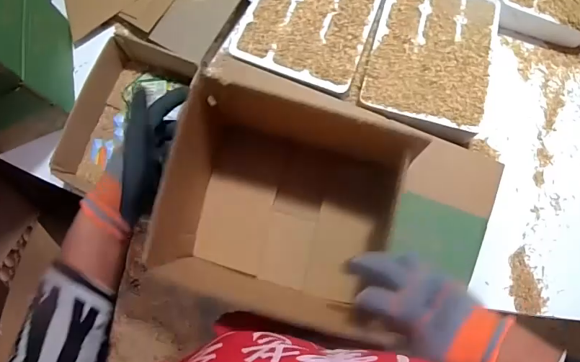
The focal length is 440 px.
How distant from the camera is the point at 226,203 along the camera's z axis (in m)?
0.596

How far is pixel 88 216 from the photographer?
0.382 m

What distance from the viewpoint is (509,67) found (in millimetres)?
664

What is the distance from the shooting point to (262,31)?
2.036 feet

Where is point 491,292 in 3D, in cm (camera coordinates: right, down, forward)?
(29.5, 17.8, 60.9)

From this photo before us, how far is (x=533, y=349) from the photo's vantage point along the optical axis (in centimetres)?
33.6

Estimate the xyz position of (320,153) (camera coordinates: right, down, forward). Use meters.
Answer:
(0.038, -0.035, 0.555)

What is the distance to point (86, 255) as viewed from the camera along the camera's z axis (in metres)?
0.374

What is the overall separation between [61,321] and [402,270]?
31.9 cm

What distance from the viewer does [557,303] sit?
0.600 meters

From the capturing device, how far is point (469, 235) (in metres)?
0.566

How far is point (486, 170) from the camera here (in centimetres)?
58.0

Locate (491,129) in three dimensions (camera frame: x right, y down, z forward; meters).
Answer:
(0.321, -0.080, 0.654)
